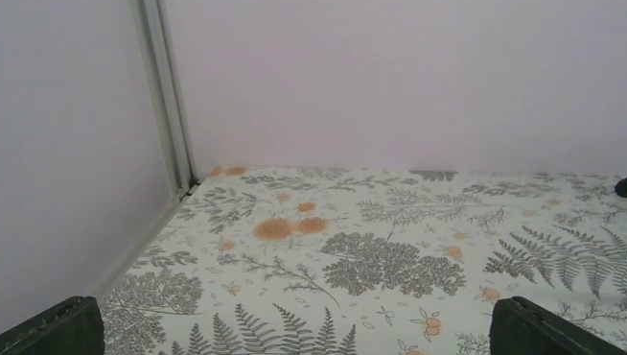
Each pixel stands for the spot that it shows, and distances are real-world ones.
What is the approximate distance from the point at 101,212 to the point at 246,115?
219mm

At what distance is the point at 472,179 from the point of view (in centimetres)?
51.4

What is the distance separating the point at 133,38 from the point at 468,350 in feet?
1.516

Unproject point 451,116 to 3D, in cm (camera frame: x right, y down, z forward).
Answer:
(16.5, -7.3, 50.8)

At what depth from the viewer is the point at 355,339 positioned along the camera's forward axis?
0.305 metres

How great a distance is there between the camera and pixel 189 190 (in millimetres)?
566

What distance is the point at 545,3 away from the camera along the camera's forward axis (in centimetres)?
43.7

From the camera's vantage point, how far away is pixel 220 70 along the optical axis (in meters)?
0.527

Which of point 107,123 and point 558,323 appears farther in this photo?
point 107,123

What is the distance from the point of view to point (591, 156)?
503mm

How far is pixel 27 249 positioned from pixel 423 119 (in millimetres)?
437

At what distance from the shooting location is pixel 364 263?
38.0 centimetres

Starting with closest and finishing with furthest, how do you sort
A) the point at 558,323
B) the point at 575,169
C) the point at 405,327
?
the point at 558,323 < the point at 405,327 < the point at 575,169

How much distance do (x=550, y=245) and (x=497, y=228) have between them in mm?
47

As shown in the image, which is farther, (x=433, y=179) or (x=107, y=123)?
(x=433, y=179)

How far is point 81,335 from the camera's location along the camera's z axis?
0.085 meters

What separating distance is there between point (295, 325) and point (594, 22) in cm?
42.5

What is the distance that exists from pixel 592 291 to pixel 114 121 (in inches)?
18.80

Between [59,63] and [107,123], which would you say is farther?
[107,123]

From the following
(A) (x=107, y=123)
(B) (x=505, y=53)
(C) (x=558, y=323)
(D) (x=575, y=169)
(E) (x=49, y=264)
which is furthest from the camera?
(D) (x=575, y=169)

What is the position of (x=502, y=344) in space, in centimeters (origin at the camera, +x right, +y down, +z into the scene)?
(4.1, 3.6, 9.2)

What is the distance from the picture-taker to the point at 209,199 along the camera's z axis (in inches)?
19.70

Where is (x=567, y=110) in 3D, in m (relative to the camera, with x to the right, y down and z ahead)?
(0.287, -0.076, 0.484)
